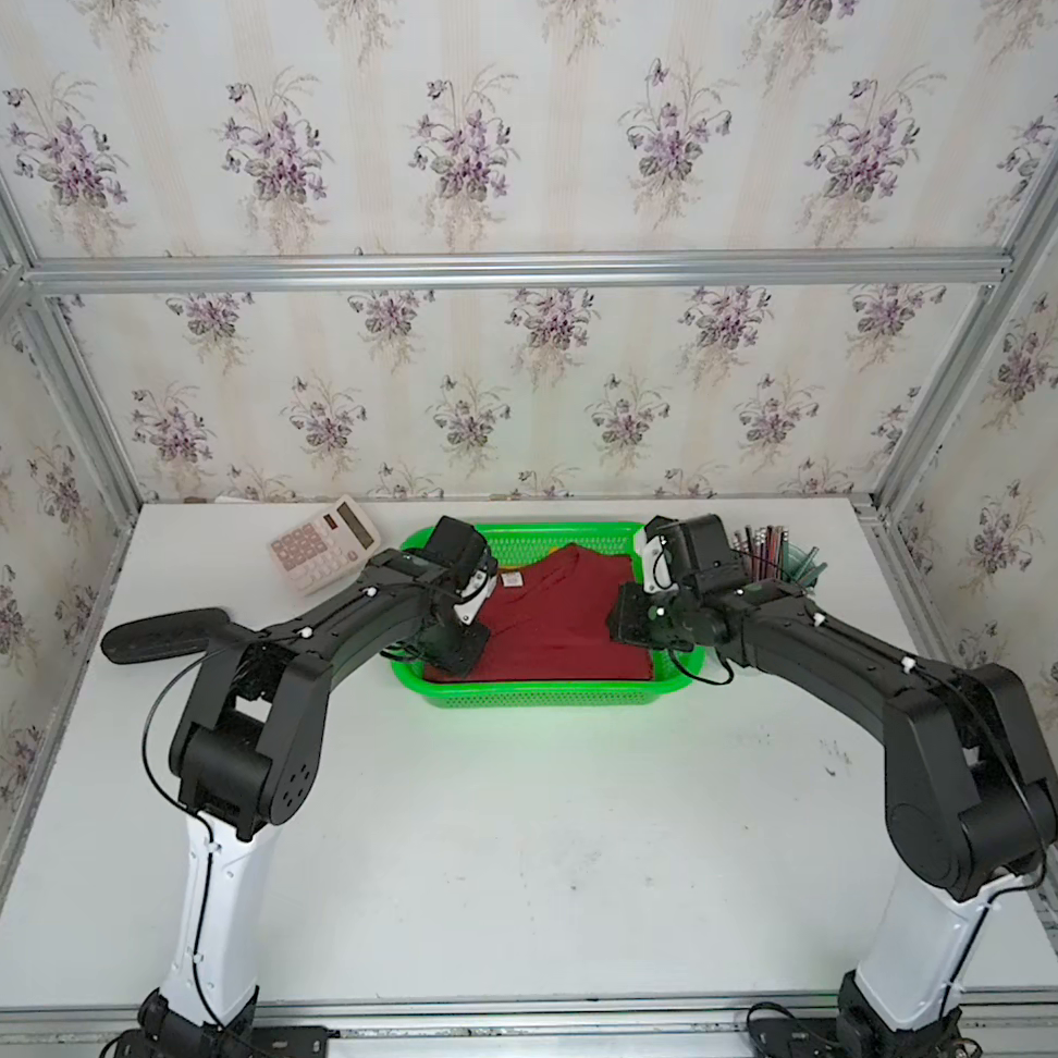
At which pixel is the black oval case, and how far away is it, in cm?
(156, 636), 103.2 cm
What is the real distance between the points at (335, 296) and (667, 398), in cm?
48.7
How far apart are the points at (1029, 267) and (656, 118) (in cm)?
48.5
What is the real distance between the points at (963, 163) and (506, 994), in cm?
103.1
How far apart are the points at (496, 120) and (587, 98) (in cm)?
9.9
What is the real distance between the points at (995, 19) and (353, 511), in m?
0.922
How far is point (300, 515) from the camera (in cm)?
122.3
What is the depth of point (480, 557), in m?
0.872
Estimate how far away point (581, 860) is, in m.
0.876
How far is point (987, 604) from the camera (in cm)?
107.2
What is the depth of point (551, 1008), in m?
0.798
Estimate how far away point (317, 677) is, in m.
0.562
